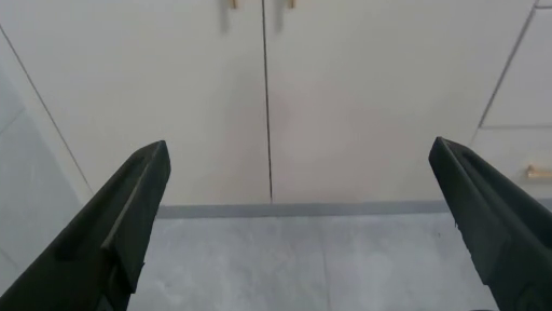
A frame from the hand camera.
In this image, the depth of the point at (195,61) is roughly 56 cm.
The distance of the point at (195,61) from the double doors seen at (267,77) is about 12 cm.
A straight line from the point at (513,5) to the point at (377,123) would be 26 cm long.
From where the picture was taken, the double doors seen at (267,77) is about 58 cm away.
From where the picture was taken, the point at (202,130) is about 65 cm away.
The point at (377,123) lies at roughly 65 cm from the camera.
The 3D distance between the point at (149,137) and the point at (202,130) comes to 10 cm.
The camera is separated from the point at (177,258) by 81 cm.
